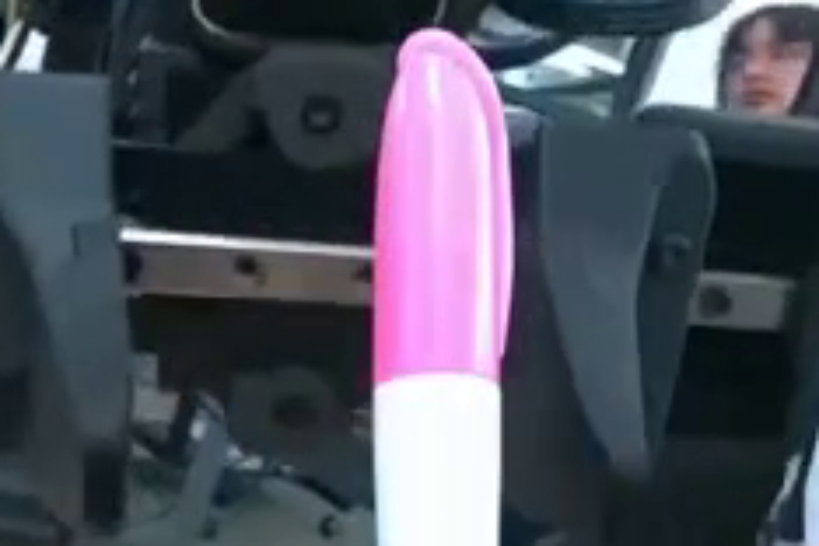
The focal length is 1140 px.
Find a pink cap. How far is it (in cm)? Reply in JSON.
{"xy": [442, 173], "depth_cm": 11.0}
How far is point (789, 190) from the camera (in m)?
0.19
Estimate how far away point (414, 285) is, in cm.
10.8
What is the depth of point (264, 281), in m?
0.19
